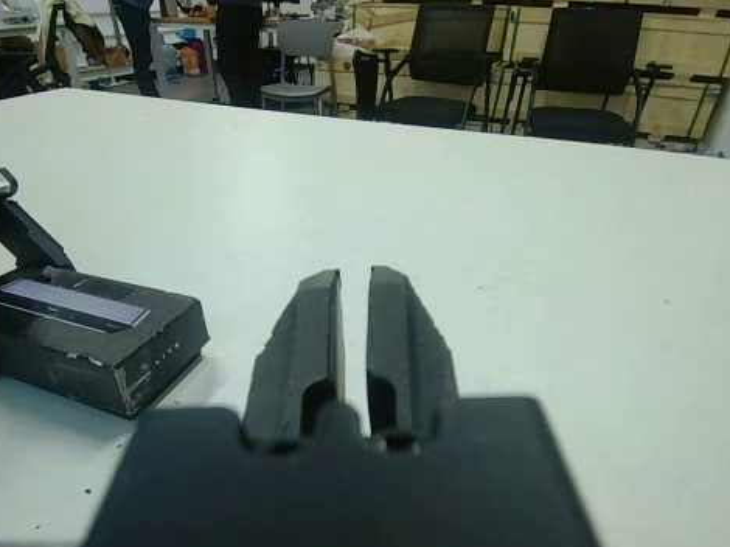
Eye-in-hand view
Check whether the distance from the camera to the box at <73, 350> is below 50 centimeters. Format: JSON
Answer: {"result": true}
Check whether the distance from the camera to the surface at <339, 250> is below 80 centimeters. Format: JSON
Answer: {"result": true}
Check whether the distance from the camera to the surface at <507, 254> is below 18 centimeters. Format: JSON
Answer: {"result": false}
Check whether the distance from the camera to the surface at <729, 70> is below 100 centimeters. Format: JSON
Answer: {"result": false}
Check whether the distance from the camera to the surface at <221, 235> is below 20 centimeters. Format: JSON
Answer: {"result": false}
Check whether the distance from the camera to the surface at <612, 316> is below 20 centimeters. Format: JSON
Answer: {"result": false}
